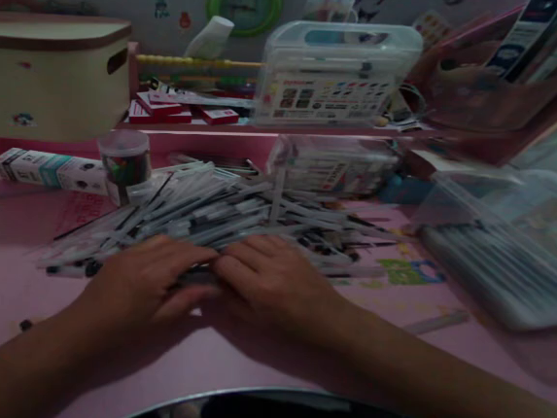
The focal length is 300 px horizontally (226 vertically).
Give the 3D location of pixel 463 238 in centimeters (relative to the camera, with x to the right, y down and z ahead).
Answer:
(22.4, 4.1, 47.2)

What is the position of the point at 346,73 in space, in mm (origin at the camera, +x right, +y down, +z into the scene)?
(77, -195, 321)

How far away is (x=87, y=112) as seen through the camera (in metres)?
0.240

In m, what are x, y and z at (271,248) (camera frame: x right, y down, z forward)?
(-0.008, 0.046, 0.302)

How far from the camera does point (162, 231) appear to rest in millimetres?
349

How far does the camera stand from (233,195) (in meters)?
0.399

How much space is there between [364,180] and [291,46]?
0.287 meters

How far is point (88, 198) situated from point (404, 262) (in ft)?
1.401

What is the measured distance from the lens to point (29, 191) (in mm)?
374

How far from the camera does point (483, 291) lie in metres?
0.418

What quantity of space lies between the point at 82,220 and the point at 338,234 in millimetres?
332

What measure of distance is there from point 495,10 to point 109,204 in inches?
23.68

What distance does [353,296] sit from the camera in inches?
15.36

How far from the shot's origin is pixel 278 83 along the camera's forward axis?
1.015ft

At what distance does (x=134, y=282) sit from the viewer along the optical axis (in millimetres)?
232

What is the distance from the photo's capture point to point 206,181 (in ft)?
1.317
